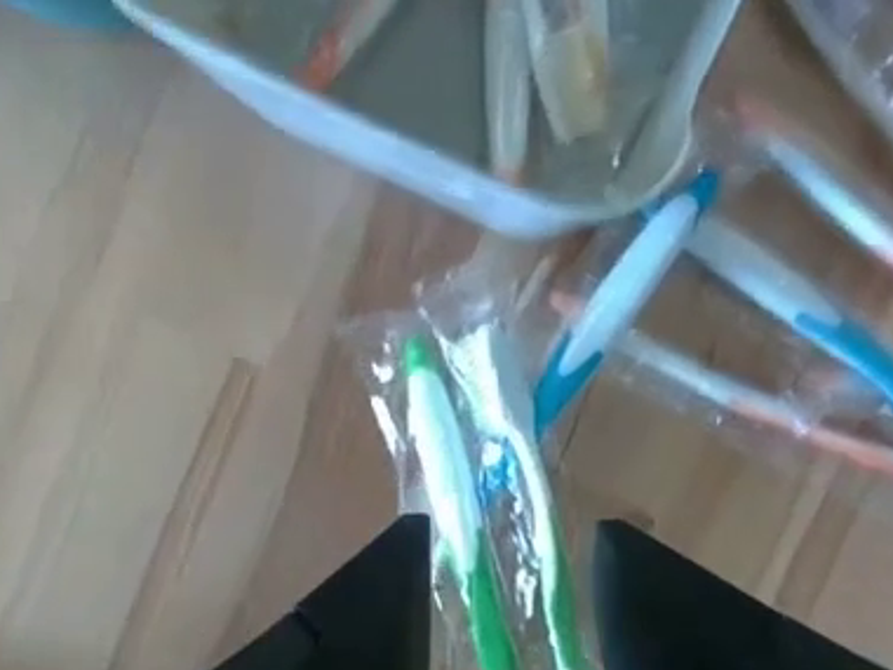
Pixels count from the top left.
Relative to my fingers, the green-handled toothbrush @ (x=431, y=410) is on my left.
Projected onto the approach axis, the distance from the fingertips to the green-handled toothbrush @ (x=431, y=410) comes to 11.5 centimeters.
